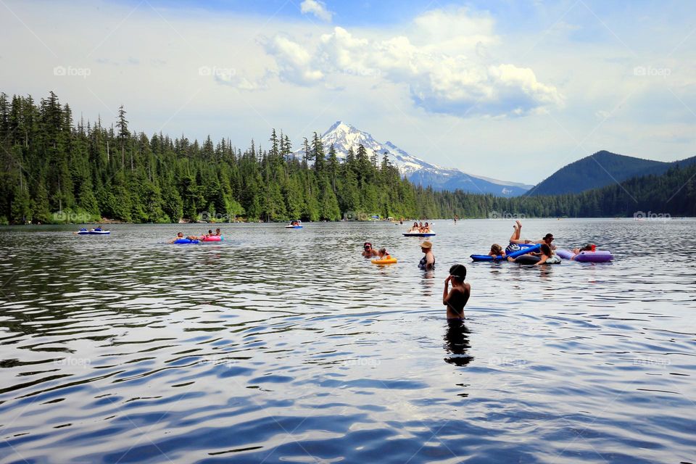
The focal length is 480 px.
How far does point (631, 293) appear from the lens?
19094 mm

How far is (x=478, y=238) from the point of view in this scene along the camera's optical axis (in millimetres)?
68875

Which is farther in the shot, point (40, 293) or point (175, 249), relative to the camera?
point (175, 249)

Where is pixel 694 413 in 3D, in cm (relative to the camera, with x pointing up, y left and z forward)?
(-269, -514, 719)

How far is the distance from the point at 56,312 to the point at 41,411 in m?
9.25

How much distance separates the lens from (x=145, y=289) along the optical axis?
20609mm

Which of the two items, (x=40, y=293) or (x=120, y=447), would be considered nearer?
(x=120, y=447)

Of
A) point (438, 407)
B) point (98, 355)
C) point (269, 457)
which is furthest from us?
point (98, 355)

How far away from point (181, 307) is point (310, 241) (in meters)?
40.2

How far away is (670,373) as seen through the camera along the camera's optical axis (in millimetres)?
9148

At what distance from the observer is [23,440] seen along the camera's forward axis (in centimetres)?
648

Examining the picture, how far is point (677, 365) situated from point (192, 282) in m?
19.3

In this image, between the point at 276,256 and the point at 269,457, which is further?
the point at 276,256

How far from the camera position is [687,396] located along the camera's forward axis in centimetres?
790

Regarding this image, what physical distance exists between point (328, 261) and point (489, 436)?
89.1ft

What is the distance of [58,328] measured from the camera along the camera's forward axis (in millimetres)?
13297

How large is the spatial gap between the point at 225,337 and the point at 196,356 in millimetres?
1639

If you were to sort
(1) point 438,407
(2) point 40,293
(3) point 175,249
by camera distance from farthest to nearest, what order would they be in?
(3) point 175,249
(2) point 40,293
(1) point 438,407

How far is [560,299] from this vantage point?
17.8 meters

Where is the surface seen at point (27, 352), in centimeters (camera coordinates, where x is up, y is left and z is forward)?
(-271, 721, 1089)

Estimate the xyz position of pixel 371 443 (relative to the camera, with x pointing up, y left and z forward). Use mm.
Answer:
(-2753, -307, 6316)

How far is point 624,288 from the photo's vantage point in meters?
20.7

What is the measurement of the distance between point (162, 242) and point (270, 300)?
136ft
